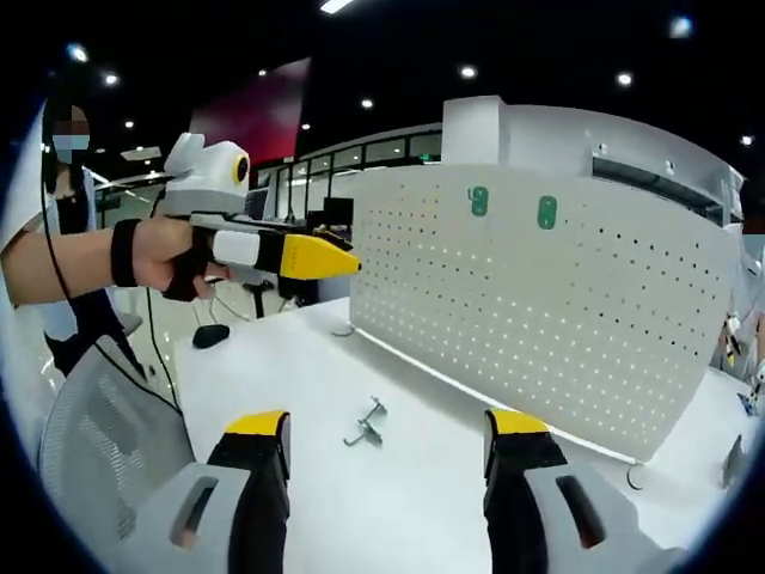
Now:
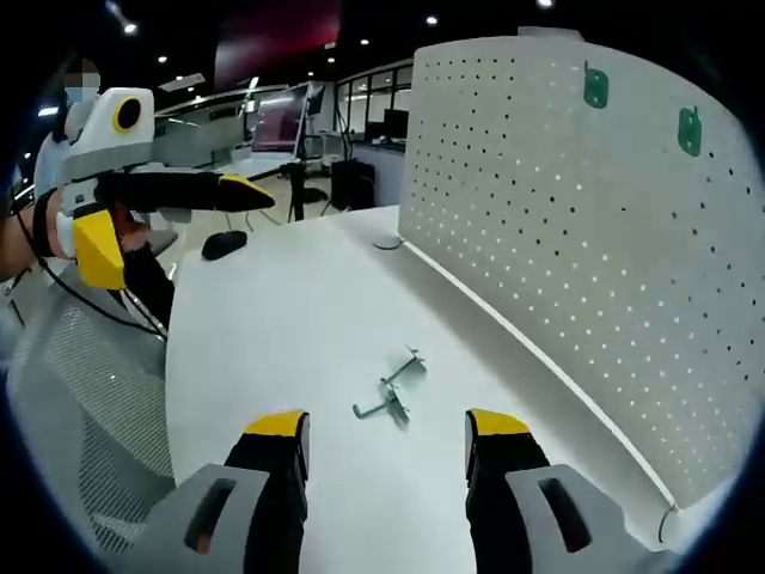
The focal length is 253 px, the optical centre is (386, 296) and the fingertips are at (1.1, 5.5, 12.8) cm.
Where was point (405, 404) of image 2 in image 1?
[377, 433]
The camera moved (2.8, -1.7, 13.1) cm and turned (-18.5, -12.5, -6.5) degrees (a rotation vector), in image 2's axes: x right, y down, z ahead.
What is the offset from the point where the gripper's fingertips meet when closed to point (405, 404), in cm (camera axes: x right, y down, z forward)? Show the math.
In image 1: (377, 433)
Lens distortion: too large to triangulate
Depth by eye ≈ 22.2 cm
Right of the camera ≈ 1.8 cm
Down from the camera ≈ 10.1 cm
From the fingertips = (right, down, depth) − fingertips = (1.8, 10.1, 22.2) − (1.1, 5.5, 12.8) = (0.7, 4.6, 9.4) cm
Between the fingers? no
